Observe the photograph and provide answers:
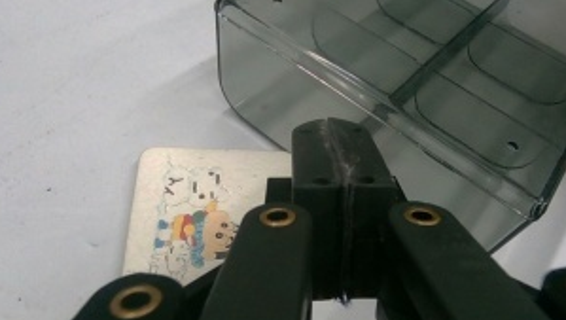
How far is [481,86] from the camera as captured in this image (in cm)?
21.2

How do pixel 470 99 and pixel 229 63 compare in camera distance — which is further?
pixel 470 99

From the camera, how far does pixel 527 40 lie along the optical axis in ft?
0.806

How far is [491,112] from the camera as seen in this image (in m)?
0.200

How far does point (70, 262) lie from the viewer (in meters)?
0.131

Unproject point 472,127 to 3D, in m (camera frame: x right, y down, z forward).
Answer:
(0.090, -0.015, 0.191)

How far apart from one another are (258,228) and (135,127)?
4.33 inches

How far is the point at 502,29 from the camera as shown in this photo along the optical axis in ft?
0.812

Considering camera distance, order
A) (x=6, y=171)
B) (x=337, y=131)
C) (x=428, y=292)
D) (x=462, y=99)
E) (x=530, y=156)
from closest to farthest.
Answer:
(x=428, y=292) → (x=337, y=131) → (x=6, y=171) → (x=530, y=156) → (x=462, y=99)

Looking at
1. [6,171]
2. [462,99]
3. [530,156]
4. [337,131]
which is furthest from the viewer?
[462,99]

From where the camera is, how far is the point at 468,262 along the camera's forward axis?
0.206ft

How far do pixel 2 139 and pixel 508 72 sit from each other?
23.9cm

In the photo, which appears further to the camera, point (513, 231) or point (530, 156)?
point (530, 156)

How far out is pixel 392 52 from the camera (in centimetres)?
21.9

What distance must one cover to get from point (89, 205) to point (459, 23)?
0.727ft

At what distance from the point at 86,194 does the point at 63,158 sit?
19 millimetres

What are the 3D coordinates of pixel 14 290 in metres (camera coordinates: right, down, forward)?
(-0.080, 0.039, 0.124)

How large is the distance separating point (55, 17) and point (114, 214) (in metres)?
0.116

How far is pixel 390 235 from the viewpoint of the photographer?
0.074 meters

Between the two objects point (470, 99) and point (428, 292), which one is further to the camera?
point (470, 99)

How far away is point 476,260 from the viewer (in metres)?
0.063

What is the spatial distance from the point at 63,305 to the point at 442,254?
0.364 ft

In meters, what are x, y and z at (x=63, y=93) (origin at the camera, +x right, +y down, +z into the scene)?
(-0.089, -0.027, 0.174)
